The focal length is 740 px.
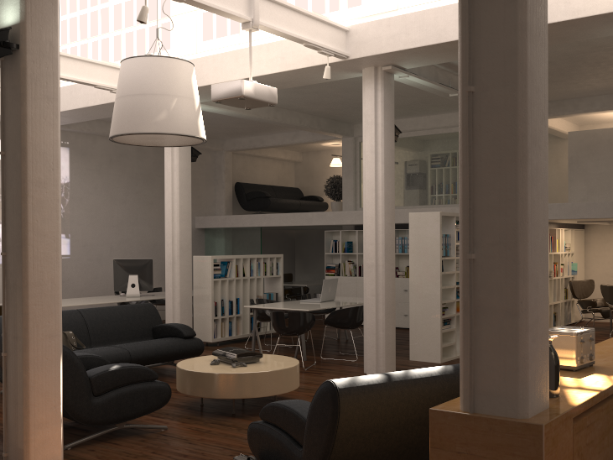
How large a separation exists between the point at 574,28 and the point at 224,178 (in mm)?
14364

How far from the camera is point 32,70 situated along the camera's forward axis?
7.02m

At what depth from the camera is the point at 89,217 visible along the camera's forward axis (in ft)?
63.4

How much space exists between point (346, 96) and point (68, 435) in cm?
997

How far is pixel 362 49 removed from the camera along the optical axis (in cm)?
1138

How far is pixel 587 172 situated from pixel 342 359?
7.52 meters

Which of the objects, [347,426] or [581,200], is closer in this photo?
[347,426]

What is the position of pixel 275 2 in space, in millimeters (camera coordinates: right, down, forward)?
(-418, -3081, 10168)

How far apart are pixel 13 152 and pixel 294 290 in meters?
17.5

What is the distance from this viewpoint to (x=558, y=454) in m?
4.09

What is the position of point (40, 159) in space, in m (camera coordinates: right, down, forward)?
(-2.50, -0.66, 7.07)

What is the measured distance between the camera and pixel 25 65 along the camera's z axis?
22.9 ft

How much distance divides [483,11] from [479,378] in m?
2.08

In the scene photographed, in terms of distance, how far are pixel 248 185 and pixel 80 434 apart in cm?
1552

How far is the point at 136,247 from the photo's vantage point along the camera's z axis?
67.4 ft

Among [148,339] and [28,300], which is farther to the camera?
[148,339]

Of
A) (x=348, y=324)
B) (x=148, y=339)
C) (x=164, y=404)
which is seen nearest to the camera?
(x=164, y=404)

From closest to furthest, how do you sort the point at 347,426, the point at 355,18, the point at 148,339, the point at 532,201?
the point at 532,201
the point at 347,426
the point at 355,18
the point at 148,339

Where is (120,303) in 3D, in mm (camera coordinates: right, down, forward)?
(-4523, 1787, 18157)

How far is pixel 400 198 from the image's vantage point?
1928cm

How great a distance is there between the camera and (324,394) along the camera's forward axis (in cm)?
549

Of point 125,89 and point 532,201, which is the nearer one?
point 532,201

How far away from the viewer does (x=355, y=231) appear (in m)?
19.8
